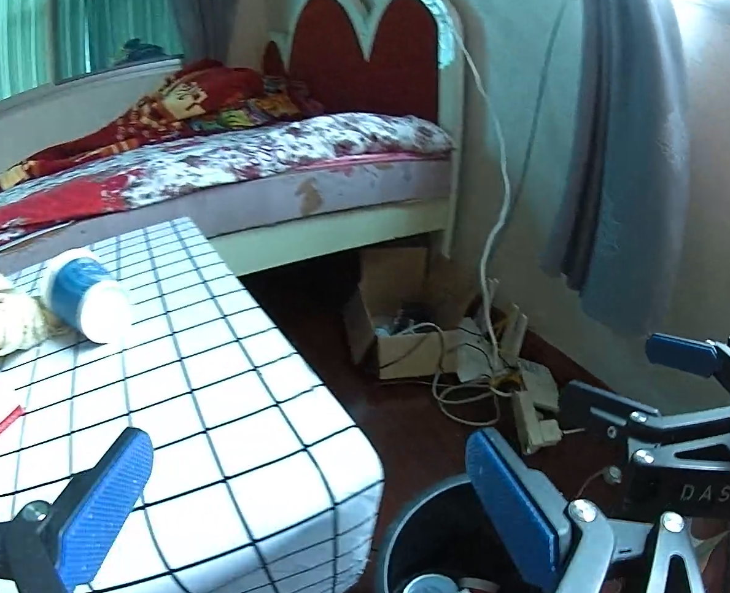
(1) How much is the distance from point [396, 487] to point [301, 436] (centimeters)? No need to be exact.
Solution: 51 cm
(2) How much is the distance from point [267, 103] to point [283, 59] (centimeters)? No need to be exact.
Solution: 47 cm
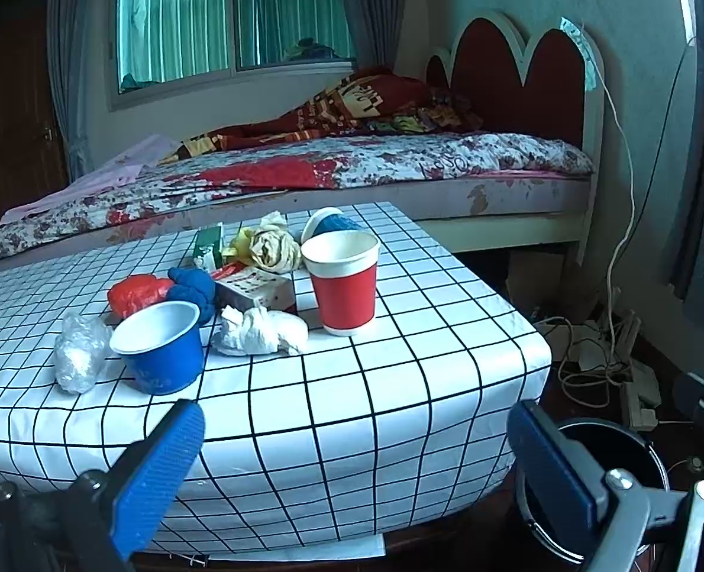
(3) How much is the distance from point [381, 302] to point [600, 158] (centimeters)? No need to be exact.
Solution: 98 cm
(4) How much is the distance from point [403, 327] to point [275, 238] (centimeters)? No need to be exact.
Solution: 18 cm
